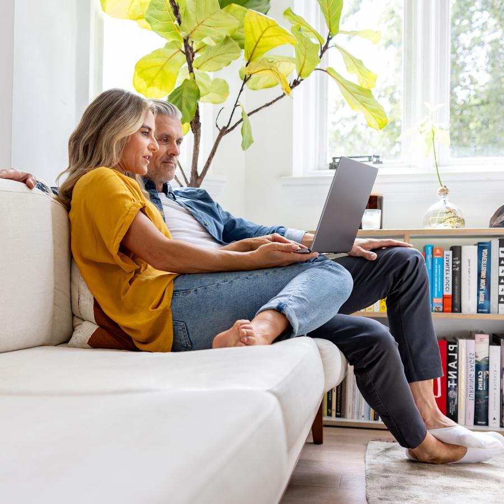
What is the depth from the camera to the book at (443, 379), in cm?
221.7
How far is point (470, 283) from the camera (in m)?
2.273
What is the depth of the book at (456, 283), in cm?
229.1
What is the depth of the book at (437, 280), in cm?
230.1
